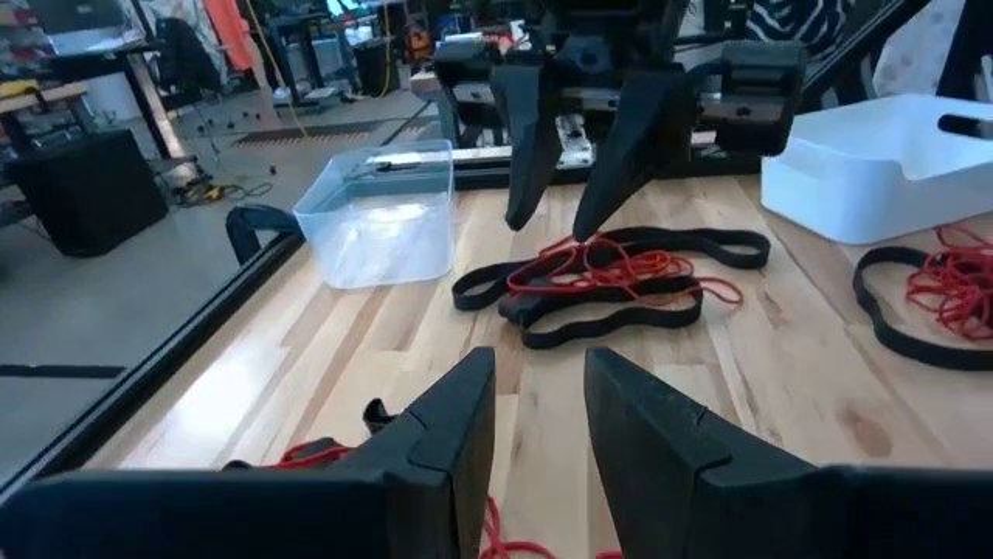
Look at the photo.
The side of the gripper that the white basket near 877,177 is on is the right.
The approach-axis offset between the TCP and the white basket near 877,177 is 0.305 metres.
